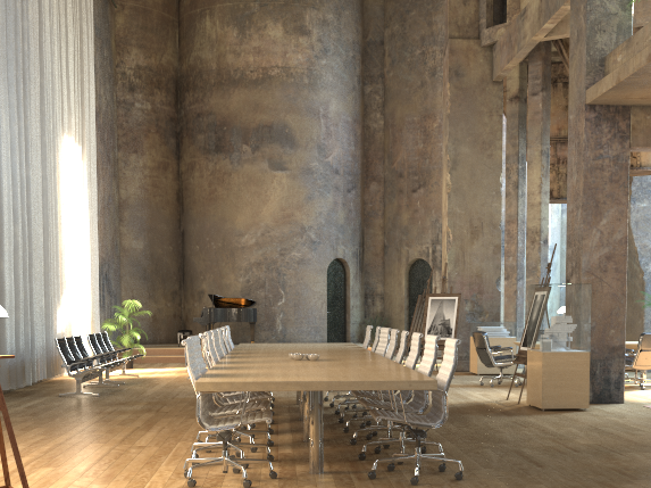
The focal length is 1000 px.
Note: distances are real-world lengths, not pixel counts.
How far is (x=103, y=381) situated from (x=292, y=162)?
1105cm

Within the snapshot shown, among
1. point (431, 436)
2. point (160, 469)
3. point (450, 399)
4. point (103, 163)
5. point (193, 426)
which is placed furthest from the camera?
point (103, 163)

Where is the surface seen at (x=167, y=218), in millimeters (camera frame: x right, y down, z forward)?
(-4208, -621, 27343)

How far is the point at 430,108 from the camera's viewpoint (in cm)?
2710

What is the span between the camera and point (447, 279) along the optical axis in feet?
60.4

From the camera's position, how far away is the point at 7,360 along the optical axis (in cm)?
1447

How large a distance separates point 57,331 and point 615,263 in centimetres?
986

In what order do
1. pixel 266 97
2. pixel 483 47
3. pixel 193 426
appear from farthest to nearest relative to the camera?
pixel 266 97, pixel 483 47, pixel 193 426

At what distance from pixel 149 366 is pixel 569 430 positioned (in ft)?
44.3

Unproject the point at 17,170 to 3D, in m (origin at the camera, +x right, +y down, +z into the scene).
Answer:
(-4.53, -1.05, 15.31)

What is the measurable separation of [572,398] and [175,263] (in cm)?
1722

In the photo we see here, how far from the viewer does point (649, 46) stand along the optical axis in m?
10.9

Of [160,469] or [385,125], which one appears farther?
[385,125]

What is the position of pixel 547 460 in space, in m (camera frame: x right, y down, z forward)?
(1.82, 1.75, 7.96)

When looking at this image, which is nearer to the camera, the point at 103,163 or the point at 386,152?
the point at 103,163

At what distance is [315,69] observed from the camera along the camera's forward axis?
88.0ft

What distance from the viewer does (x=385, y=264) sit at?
28.2 m

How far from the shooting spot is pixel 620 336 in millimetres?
12918

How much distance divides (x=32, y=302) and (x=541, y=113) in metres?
9.86

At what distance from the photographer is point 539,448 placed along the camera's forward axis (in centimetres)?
863

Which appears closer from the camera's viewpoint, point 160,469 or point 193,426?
point 160,469

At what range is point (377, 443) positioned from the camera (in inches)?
318

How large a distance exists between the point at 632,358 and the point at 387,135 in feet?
46.1
